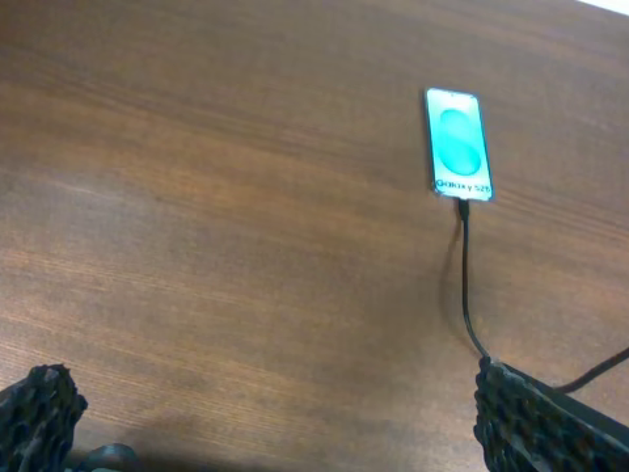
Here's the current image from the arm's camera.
[request] Estimate how much forward motion is left before the fingertips come level with the phone at x=461, y=181. Tell me briefly.
[reply] 38.4 cm ahead.
[request] Left or right of the gripper: the phone at x=461, y=181? Tell me briefly.
[reply] Right, judging by the image.
